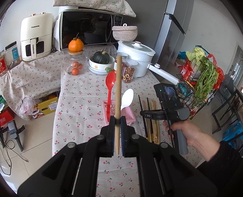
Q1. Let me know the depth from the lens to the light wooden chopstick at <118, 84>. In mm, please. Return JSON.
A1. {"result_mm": 115}

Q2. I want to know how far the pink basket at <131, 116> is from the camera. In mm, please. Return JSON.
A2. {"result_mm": 238}

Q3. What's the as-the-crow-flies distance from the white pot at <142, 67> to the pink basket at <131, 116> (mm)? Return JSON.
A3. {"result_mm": 356}

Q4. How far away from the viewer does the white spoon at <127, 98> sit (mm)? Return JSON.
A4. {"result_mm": 251}

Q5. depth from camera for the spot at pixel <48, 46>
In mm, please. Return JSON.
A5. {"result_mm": 406}

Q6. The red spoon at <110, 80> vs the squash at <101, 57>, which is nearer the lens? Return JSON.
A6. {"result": "red spoon"}

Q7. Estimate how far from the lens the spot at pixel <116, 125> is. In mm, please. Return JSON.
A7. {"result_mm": 119}

